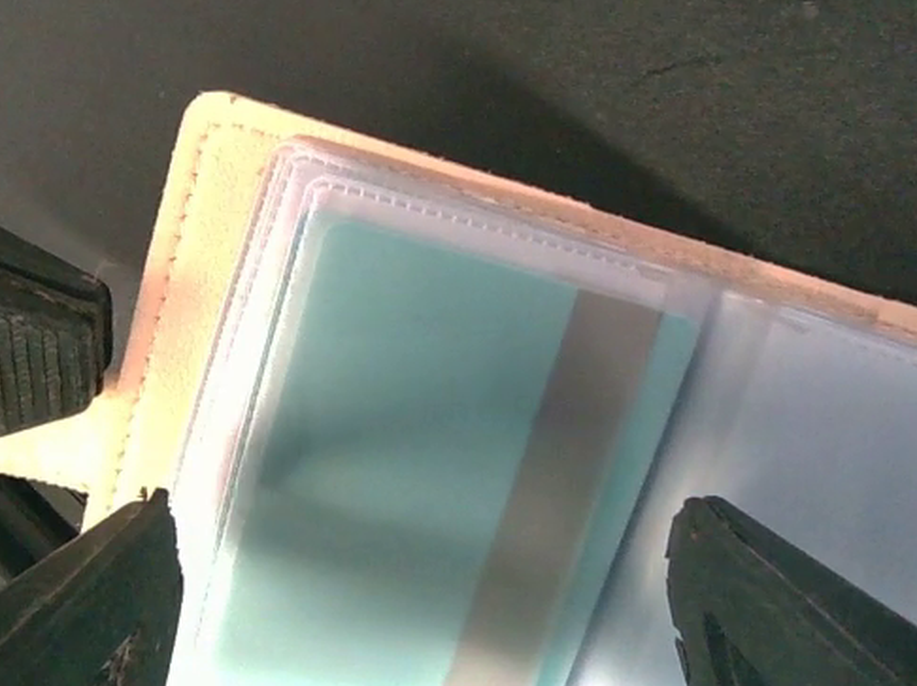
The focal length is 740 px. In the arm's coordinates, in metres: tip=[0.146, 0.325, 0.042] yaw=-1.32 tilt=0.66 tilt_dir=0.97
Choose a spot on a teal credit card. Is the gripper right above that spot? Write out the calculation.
Teal credit card: pixel (459, 415)
Going straight down, the gripper lands at: (438, 529)
Gap right in the picture ≈ 0.003 m
Gap up in the picture ≈ 0.015 m
Picture right, in the arm's axes = (cos(yaw), sin(yaw)) = (cos(-1.32), sin(-1.32)) = (0.248, -0.969)
Picture up, in the arm's axes = (-sin(yaw), cos(yaw)) = (0.969, 0.248)
Move = gap right × picture right + gap up × picture up = 0.003 × (0.248, -0.969) + 0.015 × (0.969, 0.248) = (0.015, 0.001) m
Goal = tip + move = (0.146, 0.325) + (0.015, 0.001) = (0.161, 0.326) m
Length of the move = √(0.015² + 0.001²) = 0.015 m
Lined up (within 0.02 m)? 0.015 < 0.02, so yes
